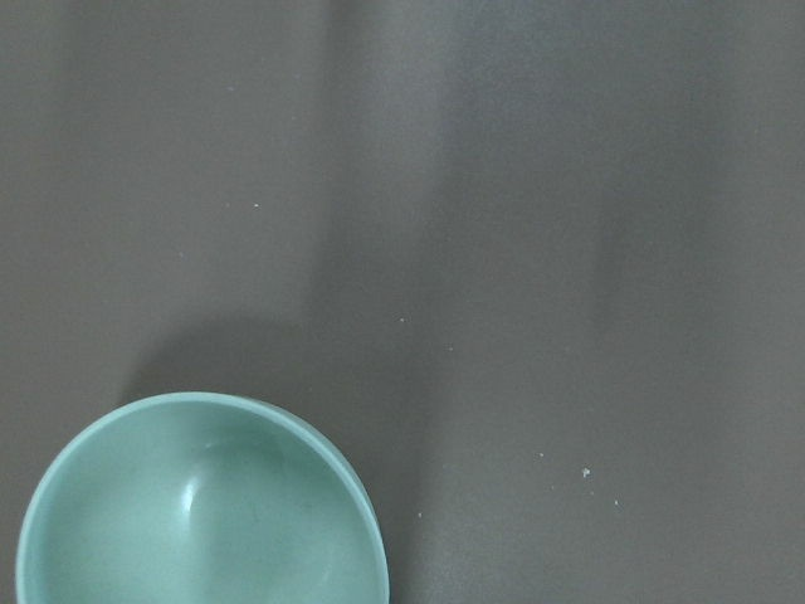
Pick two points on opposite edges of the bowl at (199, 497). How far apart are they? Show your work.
Real span ≈ 12.0 cm
Opposite edges: (33, 498), (367, 498)
Apparent span = 367 - 33 = 334 px
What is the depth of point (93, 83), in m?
0.264
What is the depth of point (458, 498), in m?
0.251
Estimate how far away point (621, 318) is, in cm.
24.4
